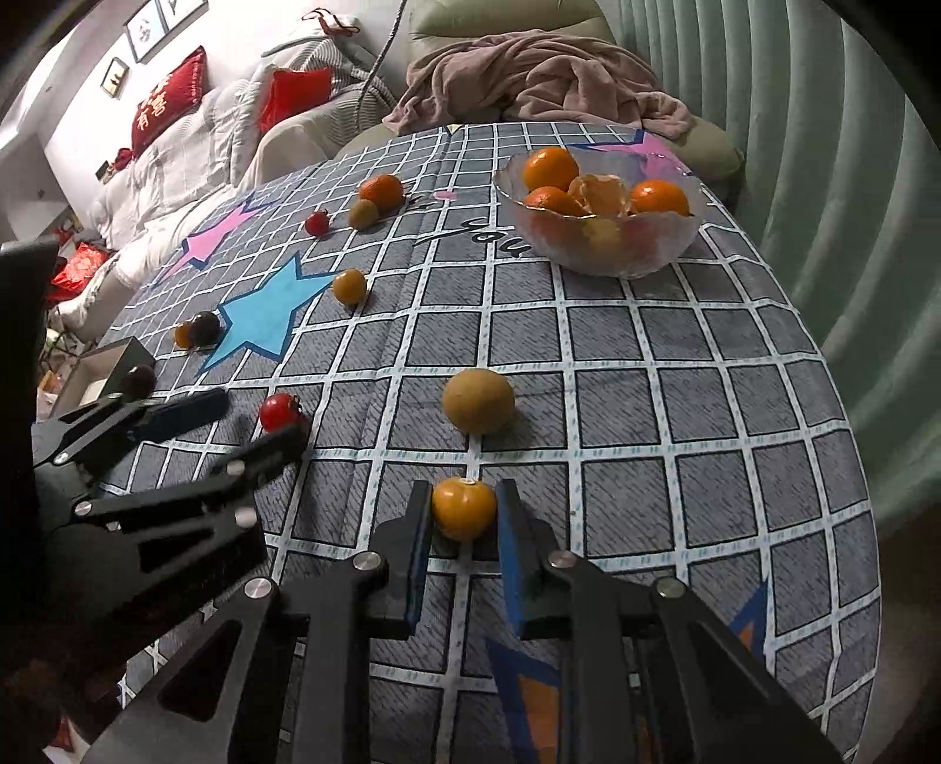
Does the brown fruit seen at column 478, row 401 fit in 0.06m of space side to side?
yep
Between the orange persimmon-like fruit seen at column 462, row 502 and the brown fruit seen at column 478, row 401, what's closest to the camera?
the orange persimmon-like fruit
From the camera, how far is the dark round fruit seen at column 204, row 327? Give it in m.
0.220m
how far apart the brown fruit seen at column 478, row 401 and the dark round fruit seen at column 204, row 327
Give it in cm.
22.7cm
